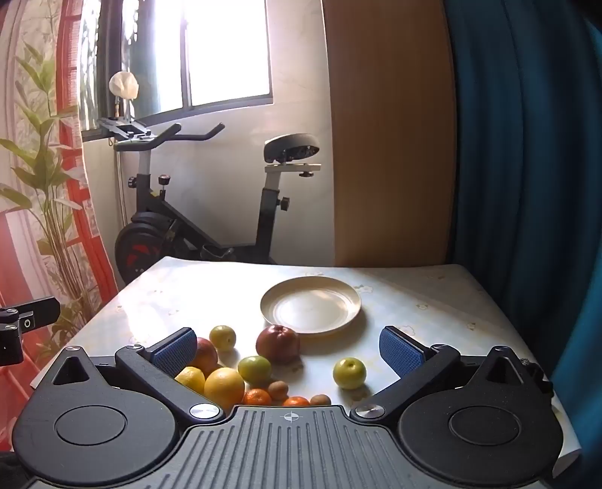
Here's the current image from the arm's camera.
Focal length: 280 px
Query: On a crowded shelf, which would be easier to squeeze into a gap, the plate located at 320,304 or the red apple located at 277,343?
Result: the red apple
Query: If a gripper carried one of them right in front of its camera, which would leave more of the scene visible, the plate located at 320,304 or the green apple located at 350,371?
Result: the green apple
